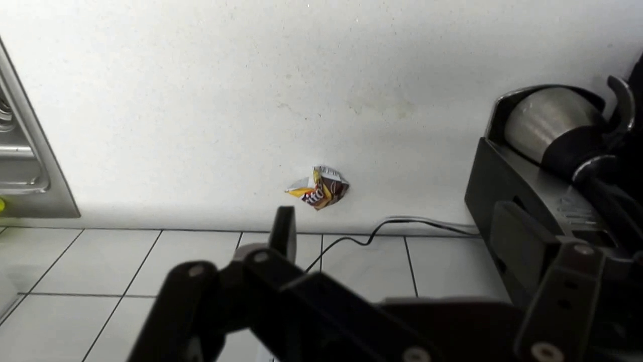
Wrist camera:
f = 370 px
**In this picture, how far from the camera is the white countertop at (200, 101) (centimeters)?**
The camera is 73.5 centimeters from the white countertop at (200, 101).

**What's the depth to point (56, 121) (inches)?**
Around 30.3 inches.

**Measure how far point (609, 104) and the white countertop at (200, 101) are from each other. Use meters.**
Somewhere around 0.800 meters.

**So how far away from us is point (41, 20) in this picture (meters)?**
Roughly 0.661 meters from the viewpoint.

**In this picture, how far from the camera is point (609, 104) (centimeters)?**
The depth is 71.0 centimeters.

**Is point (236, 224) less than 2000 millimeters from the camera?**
yes

